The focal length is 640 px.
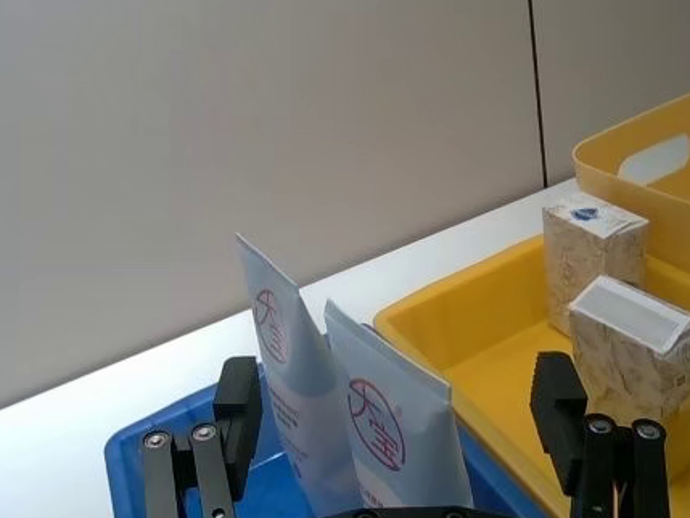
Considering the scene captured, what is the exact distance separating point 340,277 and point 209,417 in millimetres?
257

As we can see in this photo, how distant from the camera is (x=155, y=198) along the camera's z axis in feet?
1.679

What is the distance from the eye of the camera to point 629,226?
355mm

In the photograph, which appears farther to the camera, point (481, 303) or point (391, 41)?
point (391, 41)

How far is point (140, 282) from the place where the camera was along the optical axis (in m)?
0.532

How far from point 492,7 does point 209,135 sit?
28.5cm

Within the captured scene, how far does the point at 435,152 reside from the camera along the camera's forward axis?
24.45 inches

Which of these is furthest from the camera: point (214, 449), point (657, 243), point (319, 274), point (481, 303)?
point (319, 274)

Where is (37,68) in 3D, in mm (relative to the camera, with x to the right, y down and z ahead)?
(-206, -128, 442)

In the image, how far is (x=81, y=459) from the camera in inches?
17.38

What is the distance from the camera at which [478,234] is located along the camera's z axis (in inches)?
25.31

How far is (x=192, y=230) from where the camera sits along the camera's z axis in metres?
0.536

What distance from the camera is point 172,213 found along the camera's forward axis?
1.717 feet

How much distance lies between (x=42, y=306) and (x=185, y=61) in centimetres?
21.9

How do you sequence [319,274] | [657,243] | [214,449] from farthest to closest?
[319,274] > [657,243] > [214,449]

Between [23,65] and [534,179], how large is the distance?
1.630 ft

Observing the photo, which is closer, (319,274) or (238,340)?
(238,340)

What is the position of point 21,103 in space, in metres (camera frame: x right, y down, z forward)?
(-0.219, -0.105, 0.445)

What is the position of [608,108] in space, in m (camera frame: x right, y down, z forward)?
(0.291, -0.166, 0.695)

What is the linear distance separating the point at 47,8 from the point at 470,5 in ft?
1.133

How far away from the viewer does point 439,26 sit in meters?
0.572

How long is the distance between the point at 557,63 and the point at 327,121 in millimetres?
258

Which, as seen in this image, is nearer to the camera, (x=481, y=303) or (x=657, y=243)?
(x=657, y=243)
